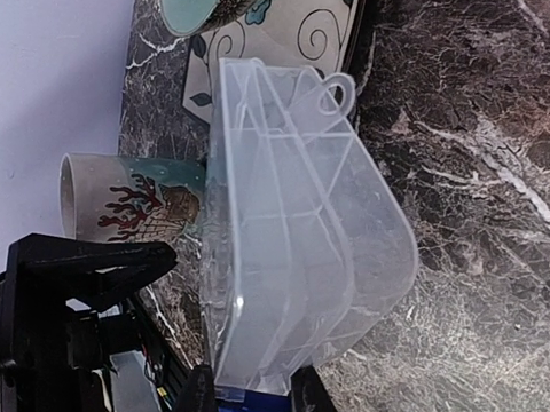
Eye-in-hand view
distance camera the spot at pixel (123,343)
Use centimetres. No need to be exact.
Maybe 55 cm.
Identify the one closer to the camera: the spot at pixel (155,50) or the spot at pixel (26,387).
The nearer one is the spot at pixel (26,387).
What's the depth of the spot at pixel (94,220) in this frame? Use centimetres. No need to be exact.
It's roughly 30 cm from the lens.
